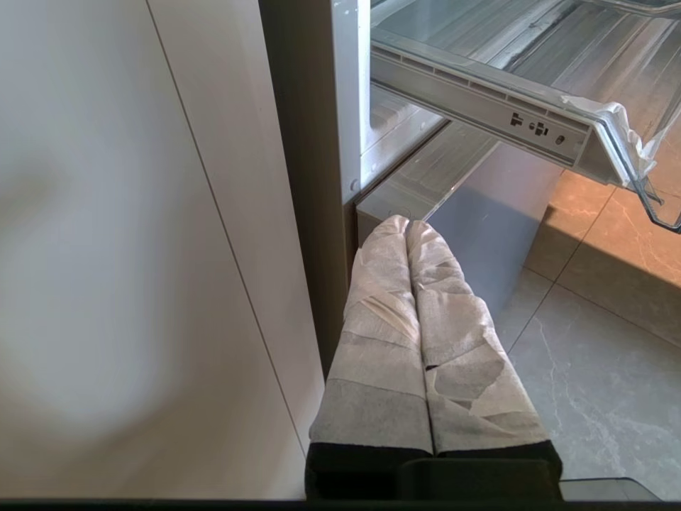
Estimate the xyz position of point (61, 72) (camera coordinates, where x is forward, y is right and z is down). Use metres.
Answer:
(0.186, -0.109, -0.072)

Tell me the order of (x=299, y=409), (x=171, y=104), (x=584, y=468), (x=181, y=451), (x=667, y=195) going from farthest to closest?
(x=584, y=468) > (x=299, y=409) > (x=181, y=451) > (x=667, y=195) > (x=171, y=104)

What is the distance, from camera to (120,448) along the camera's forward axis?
32.3 centimetres

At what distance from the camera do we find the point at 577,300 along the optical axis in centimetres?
122.6

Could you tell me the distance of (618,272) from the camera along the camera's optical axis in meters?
1.273

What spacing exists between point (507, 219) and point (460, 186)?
28.1cm

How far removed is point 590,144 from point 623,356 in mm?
1051

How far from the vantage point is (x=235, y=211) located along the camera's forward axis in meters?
0.307

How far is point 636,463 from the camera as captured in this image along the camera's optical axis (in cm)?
97.6

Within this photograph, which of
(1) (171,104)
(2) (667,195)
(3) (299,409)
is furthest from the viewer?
(3) (299,409)

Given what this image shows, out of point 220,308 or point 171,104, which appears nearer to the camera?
point 171,104

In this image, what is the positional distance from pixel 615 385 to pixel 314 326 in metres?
0.909

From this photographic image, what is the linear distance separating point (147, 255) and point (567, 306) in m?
1.204

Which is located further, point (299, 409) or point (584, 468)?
point (584, 468)

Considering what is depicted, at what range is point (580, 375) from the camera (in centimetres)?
109.9

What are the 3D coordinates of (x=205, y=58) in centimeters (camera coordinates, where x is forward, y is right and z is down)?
(23.5, -6.7, -9.8)

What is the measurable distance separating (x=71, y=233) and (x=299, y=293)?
0.236 meters

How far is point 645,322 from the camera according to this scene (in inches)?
46.30

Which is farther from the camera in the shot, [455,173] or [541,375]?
[541,375]

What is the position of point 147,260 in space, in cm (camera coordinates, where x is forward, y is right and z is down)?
(26.5, -10.7, 0.3)

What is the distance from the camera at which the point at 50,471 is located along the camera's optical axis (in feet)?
0.930

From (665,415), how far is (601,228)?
568 mm

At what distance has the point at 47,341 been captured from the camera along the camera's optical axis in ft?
0.779
